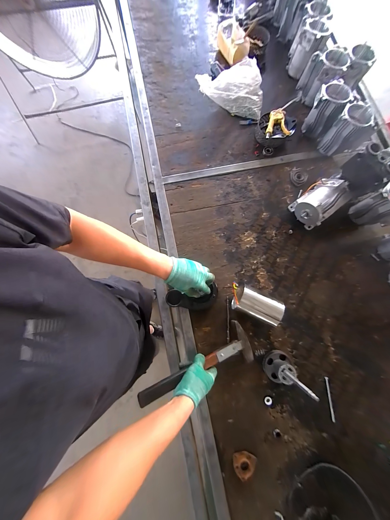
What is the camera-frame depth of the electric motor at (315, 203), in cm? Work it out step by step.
Edges: (298, 220), (346, 181)
True size across the view ≈ 22.1 cm
Size in pixels = sqrt((346 - 298)^2 + (220 - 181)^2) = 62 px
Focal length ≈ 170 px
Distance = focal length * true size / size in pixels = 170 * 22.1 / 62 = 60.6 cm
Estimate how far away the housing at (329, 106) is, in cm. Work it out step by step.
Edges: (343, 82), (305, 135)
True size across the view ≈ 25.8 cm
Size in pixels = sqrt((343 - 305)^2 + (135 - 82)^2) = 65 px
Distance = focal length * true size / size in pixels = 170 * 25.8 / 65 = 67.5 cm
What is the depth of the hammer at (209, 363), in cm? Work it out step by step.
Edges: (137, 396), (251, 347)
True size across the view ≈ 35.0 cm
Size in pixels = sqrt((251 - 137)^2 + (396 - 347)^2) = 124 px
Distance = focal length * true size / size in pixels = 170 * 35.0 / 124 = 48.0 cm
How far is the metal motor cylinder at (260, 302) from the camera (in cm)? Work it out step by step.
Edges: (233, 294), (283, 315)
True size across the view ≈ 17.7 cm
Size in pixels = sqrt((283 - 233)^2 + (315 - 294)^2) = 54 px
Distance = focal length * true size / size in pixels = 170 * 17.7 / 54 = 55.7 cm
